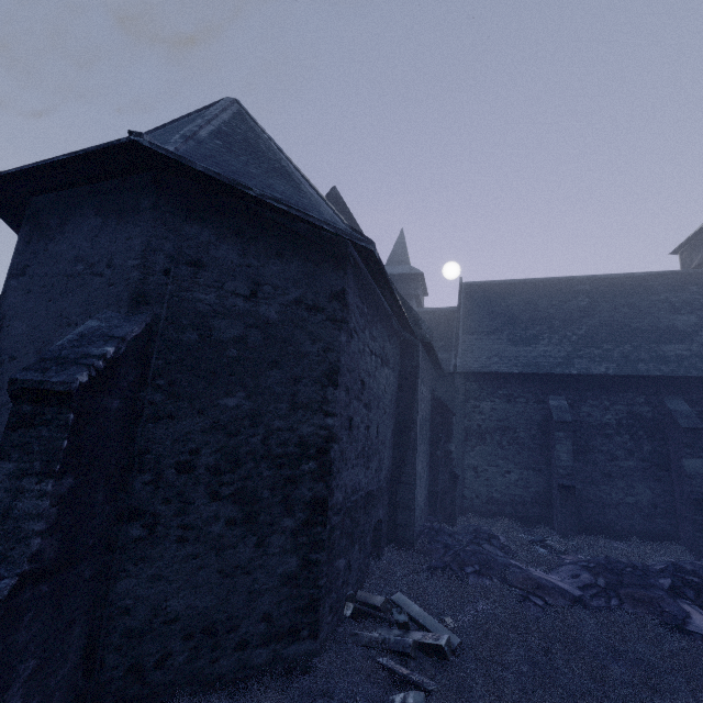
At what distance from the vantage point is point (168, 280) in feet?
16.6

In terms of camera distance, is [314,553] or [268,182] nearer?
[314,553]

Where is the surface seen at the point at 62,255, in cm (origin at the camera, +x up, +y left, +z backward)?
(150, 453, -550)

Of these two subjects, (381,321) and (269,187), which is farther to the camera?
(381,321)

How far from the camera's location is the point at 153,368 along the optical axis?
4.79 m

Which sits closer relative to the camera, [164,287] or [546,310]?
[164,287]

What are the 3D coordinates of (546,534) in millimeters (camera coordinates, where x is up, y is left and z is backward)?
(-7317, -7800, -14062)

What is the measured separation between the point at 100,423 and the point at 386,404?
23.4 ft

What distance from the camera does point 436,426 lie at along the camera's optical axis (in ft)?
50.0

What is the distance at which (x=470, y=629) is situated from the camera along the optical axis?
6531mm

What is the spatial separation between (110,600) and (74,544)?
1008mm

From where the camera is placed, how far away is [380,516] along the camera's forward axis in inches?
385

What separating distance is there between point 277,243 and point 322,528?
481 centimetres

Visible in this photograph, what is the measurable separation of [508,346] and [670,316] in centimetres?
755

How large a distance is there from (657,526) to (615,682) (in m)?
11.7

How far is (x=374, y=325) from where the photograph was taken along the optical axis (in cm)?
866

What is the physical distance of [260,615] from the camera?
5027 mm

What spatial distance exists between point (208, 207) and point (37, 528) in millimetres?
4562

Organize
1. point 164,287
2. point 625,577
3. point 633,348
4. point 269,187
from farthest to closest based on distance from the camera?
point 633,348 → point 625,577 → point 269,187 → point 164,287

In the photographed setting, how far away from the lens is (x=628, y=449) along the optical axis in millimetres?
14734

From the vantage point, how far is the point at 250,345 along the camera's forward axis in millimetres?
5531

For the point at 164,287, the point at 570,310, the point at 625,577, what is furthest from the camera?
the point at 570,310

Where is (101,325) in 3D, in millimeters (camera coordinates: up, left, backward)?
(332, 3213, -4520)
